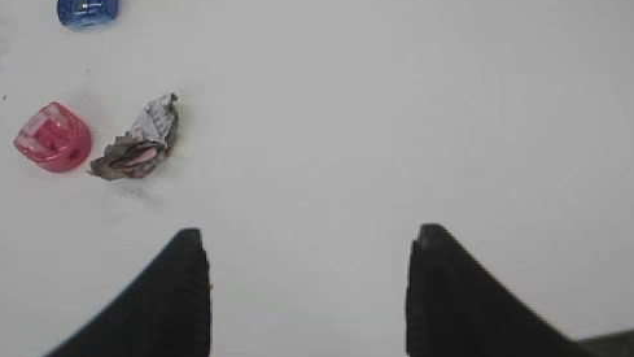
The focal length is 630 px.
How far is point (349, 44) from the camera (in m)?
0.40
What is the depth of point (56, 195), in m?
0.38
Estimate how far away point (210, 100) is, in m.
0.40
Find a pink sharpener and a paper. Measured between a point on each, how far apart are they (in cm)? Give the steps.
Pink sharpener: at (53, 139), depth ≈ 38.1 cm
Paper: at (136, 152), depth ≈ 36.0 cm
Offset in the image plane ≈ 5.5 cm
Depth offset = 38.1 - 36.0 = 2.1 cm
Total distance = √(offset in the image plane² + depth offset²) = √(5.5² + 2.1²) = 5.9 cm
